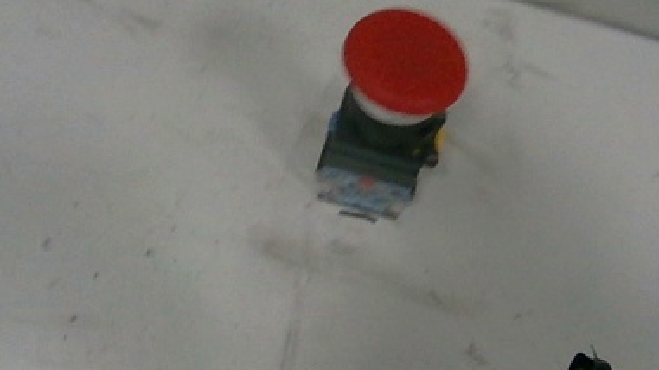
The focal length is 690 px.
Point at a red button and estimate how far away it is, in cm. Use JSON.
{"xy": [405, 61], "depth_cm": 20.3}
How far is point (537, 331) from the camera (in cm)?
25.7
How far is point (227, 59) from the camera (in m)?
0.28
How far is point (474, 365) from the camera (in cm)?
24.7
